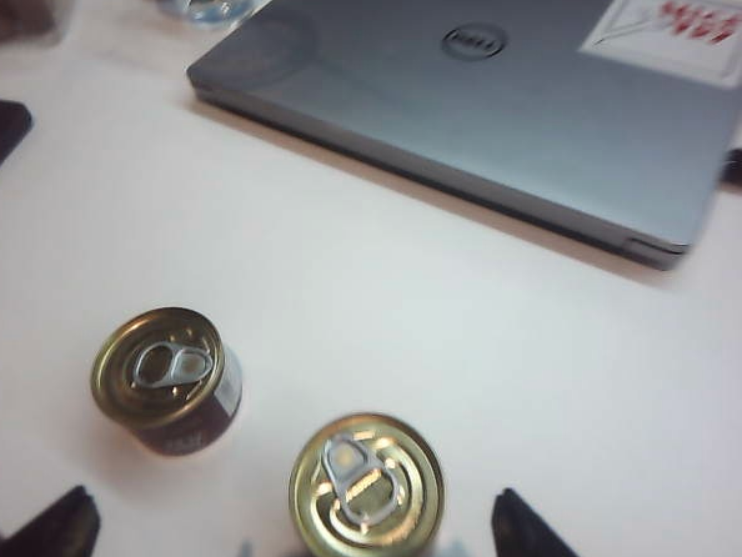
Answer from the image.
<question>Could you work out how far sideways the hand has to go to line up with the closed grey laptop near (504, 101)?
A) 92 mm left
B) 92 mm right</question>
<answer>B</answer>
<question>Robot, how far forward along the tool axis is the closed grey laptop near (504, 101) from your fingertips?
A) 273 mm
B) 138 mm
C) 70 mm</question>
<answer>A</answer>
